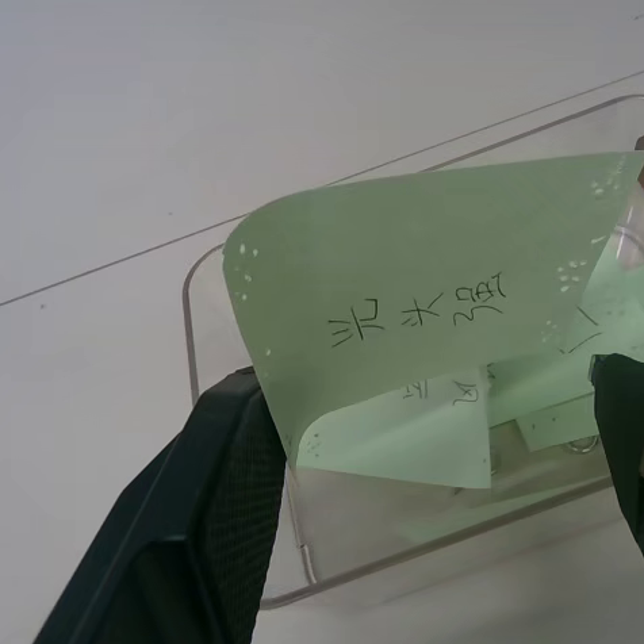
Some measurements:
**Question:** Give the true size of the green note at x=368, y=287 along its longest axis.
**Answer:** 0.074 m

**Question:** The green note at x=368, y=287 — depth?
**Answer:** 0.083 m

